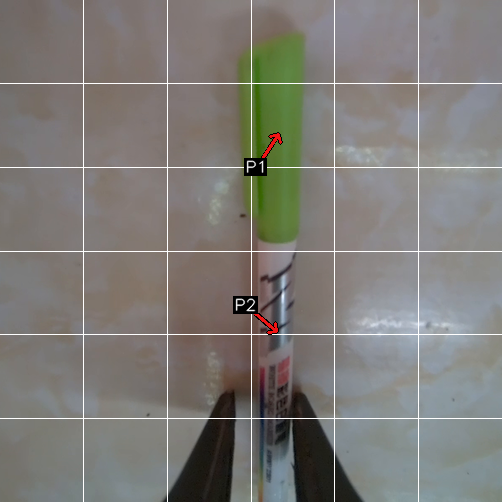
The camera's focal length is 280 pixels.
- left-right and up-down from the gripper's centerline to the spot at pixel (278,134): 0 inches to the right, then 3 inches up.
